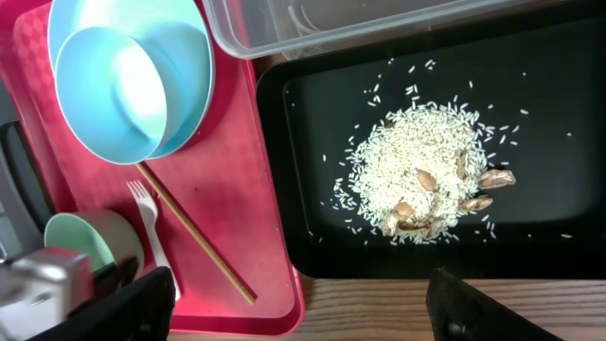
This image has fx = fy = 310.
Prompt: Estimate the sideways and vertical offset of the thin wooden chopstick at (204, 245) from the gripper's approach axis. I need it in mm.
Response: left by 108 millimeters, down by 150 millimeters

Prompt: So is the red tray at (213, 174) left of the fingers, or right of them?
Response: left

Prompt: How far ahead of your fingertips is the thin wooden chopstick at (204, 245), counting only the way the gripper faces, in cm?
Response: approximately 20.6 centimeters

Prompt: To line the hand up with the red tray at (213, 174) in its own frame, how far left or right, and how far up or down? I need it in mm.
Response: left by 91 millimeters, down by 66 millimeters

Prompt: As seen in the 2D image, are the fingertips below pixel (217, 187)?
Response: yes

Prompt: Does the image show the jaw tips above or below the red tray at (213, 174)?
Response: below

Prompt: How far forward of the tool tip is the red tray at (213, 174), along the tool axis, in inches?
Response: approximately 8.4 inches

